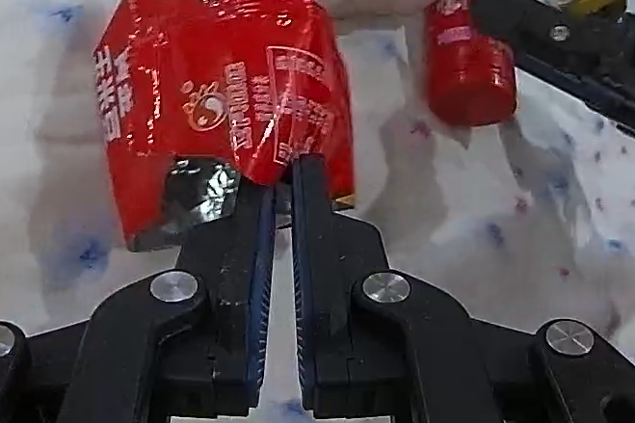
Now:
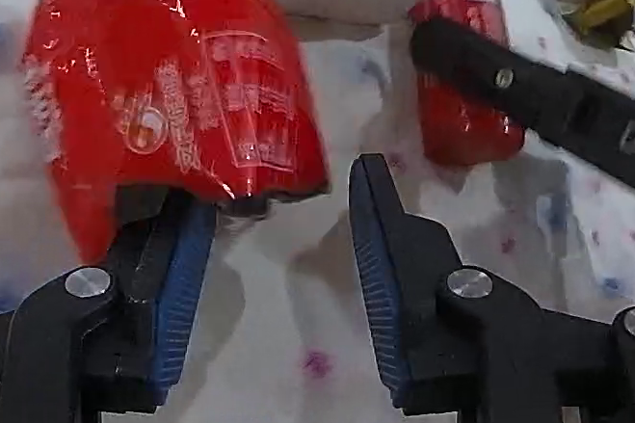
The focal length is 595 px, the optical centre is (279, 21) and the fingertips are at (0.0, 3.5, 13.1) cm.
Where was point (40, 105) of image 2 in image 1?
[109, 90]
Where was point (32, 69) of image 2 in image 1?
[104, 59]
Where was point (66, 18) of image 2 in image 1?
[146, 18]
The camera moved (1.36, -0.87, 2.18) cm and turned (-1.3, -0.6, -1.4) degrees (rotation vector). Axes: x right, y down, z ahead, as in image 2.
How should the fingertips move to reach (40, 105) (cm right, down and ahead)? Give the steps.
Same point in image 1: (109, 90)
Lens distortion: too large to triangulate
Depth ~ 11.4 cm
Right of the camera ~ -4.9 cm
Down from the camera ~ 1.7 cm
Offset = (right, down, depth) - fingertips = (-4.9, 1.7, 11.4) - (0.0, 3.5, 13.1) = (-4.9, -1.8, -1.7) cm
Would closing now pinch that exact spot? no
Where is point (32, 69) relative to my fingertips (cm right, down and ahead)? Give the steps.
Same point in image 1: (104, 59)
Lens distortion: too large to triangulate
Depth ~ 11.9 cm
Right of the camera ~ -5.3 cm
Down from the camera ~ 1.0 cm
Offset = (right, down, depth) - fingertips = (-5.3, 1.0, 11.9) - (0.0, 3.5, 13.1) = (-5.3, -2.5, -1.2) cm
Would closing now pinch that exact spot? no
